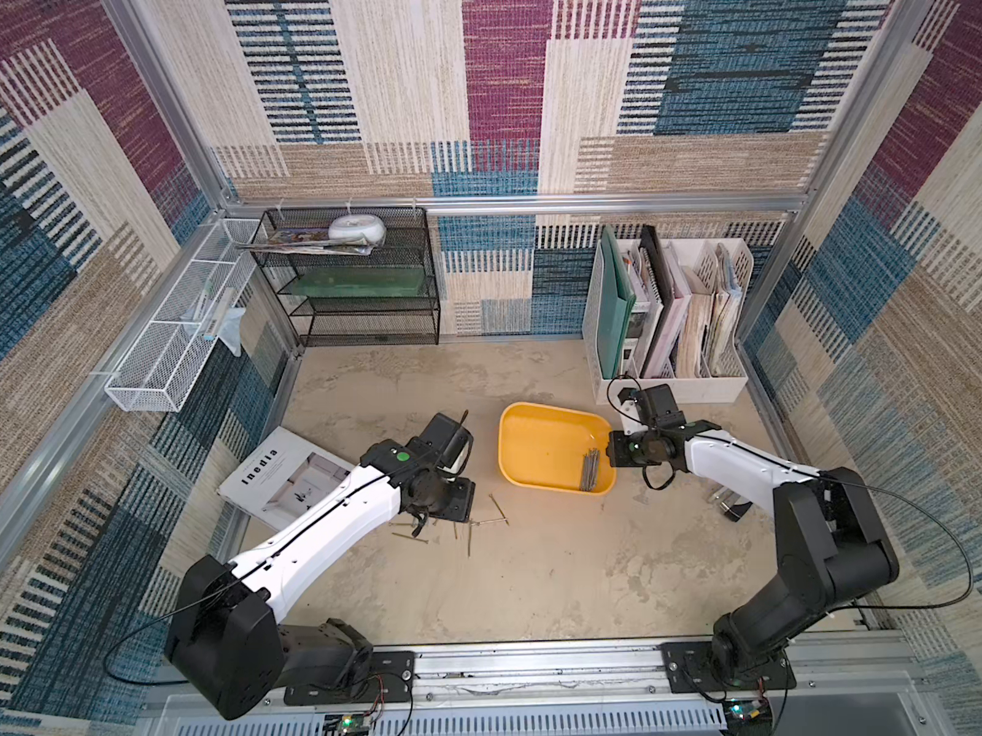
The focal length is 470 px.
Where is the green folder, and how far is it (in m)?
(617, 295), 0.868 m
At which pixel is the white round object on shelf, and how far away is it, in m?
(371, 229), 0.897 m
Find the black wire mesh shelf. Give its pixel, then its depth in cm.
(340, 276), 107.2 cm
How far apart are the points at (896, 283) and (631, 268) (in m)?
0.450
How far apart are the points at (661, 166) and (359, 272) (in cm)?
69.3
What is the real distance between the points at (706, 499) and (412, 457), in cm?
64.6
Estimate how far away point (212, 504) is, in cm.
91.3
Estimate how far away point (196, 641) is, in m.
0.432
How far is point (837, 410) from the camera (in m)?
0.920
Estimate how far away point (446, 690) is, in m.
0.736
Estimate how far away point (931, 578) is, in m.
0.725
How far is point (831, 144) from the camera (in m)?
0.874
